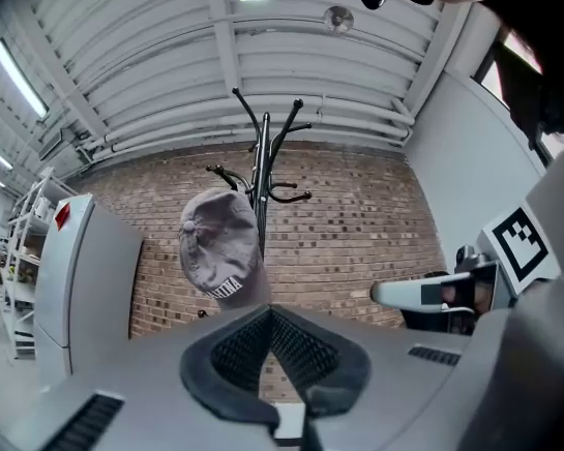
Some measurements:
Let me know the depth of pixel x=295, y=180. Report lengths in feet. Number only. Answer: 4
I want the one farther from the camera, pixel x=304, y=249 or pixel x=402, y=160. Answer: pixel x=402, y=160
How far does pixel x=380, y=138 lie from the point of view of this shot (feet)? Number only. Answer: 5
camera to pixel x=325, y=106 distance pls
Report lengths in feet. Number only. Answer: 4
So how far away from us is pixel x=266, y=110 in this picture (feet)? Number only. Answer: 4
